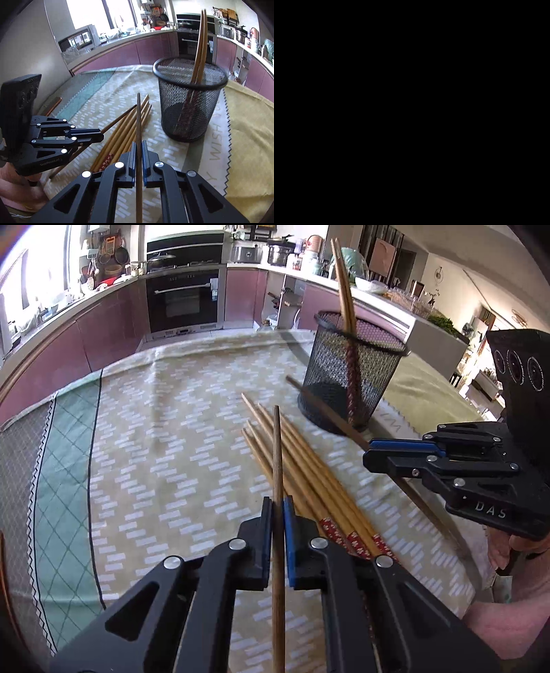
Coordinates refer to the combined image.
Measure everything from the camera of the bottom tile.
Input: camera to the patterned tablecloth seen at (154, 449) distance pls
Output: 15.7 cm
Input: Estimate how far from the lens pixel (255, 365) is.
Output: 25.6 cm
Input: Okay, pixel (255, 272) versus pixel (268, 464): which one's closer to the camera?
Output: pixel (268, 464)
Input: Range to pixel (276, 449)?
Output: 15.2 cm
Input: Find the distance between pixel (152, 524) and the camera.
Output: 12.0 cm
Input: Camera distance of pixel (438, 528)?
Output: 14.3 cm
